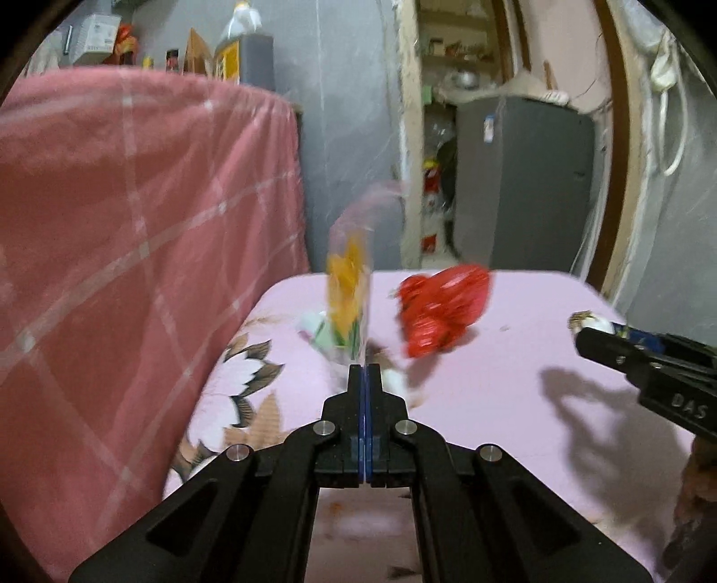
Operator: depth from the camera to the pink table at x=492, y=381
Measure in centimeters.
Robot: Around 17.9 centimeters.
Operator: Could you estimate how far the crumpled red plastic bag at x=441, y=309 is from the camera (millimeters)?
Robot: Around 197 millimeters.
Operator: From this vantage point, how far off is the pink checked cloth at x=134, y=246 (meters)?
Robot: Around 0.125 meters.
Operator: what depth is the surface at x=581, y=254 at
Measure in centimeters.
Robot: Around 87.4 centimeters.
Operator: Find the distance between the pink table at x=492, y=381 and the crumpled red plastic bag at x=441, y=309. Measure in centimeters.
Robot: Around 6.7 centimeters.
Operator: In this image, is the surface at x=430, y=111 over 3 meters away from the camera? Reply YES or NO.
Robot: NO.
